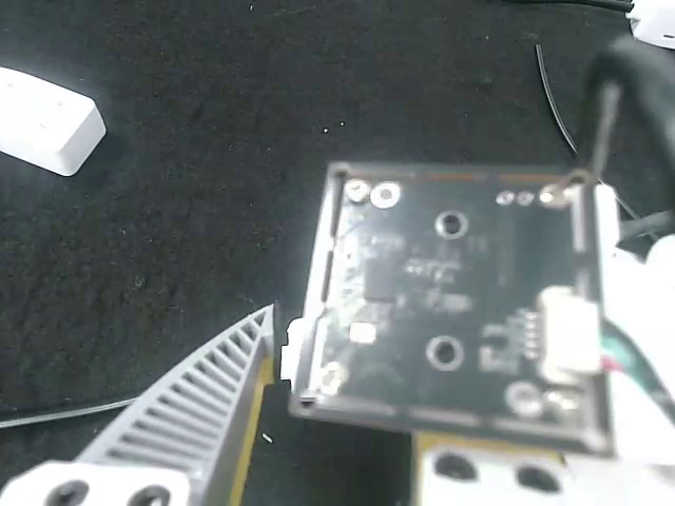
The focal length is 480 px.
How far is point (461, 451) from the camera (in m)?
0.07
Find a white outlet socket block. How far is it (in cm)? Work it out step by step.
Location: (53, 127)
Edges: (29, 161), (58, 85)
Apparent span = √((58 - 29)² + (161 - 85)²) = 81 px
Physical span ≈ 3.2 cm
Depth = focal length × physical span / apparent span = 480 × 3.2 / 81 = 19.0 cm
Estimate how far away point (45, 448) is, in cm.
15.1
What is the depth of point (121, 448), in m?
0.08
